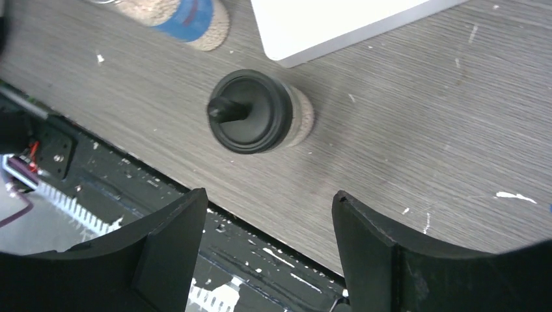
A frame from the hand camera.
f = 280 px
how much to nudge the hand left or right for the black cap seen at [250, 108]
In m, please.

0.012m left.

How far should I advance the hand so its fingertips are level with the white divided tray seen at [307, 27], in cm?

Around 16.7cm.

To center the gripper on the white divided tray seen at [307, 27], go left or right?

Right.

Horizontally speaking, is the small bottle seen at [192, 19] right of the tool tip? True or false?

False.

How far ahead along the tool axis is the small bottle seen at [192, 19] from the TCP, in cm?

Around 18.1cm.

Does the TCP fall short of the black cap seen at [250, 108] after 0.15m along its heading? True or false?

False.

